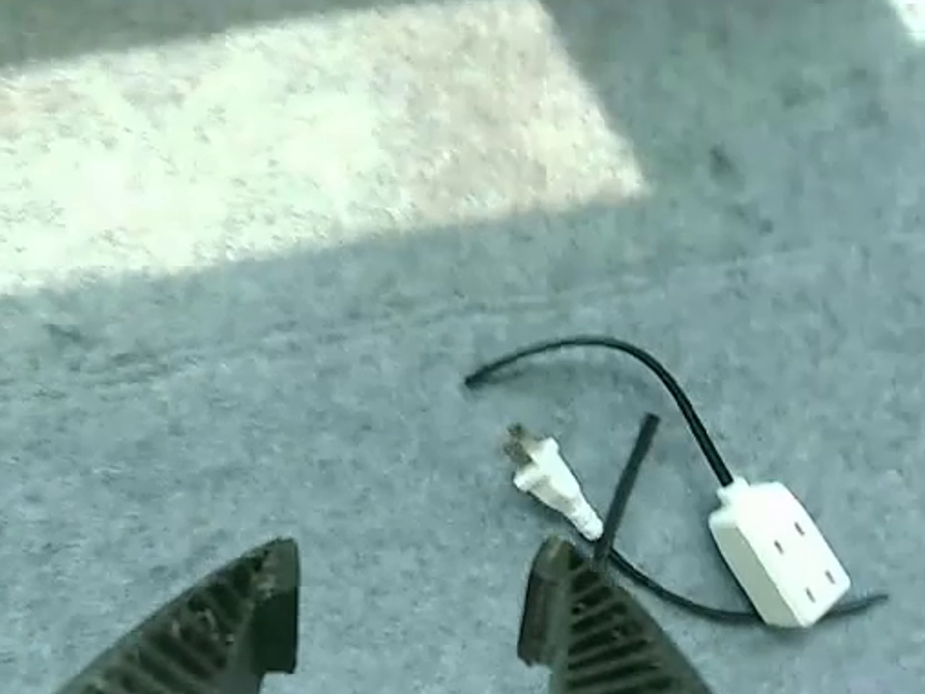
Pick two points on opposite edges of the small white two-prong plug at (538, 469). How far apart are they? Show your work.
True size ~ 4.3 cm
Edges: (512, 424), (570, 523)
Size in pixels = sqrt((570 - 512)**2 + (523 - 424)**2) = 115 px
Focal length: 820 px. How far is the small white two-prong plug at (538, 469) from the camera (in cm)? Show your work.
Distance from the camera = focal length * true size / size in pixels = 820 * 4.3 / 115 = 30.7 cm
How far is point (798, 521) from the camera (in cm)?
30.4
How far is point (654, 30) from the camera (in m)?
0.331
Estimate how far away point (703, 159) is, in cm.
33.0
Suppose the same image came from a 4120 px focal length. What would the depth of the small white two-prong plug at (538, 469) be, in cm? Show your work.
Distance from the camera = focal length * true size / size in pixels = 4120 * 4.3 / 115 = 154.1 cm
